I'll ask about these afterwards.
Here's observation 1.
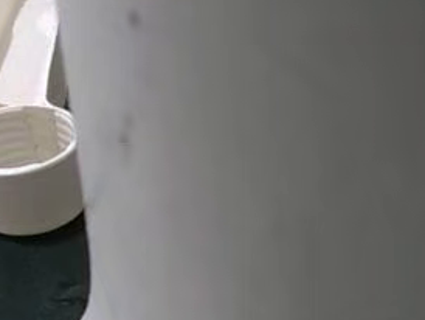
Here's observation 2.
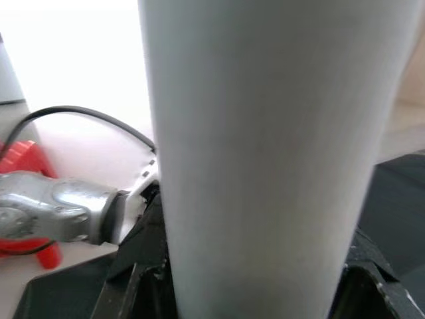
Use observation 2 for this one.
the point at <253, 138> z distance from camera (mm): 47
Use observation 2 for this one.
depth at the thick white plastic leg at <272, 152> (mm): 48
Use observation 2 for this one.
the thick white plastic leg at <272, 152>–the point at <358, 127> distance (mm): 15
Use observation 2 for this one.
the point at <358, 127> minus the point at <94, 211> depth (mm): -197
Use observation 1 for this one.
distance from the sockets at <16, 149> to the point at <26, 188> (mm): 41
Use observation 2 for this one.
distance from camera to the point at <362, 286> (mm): 62
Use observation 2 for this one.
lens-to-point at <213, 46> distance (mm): 43
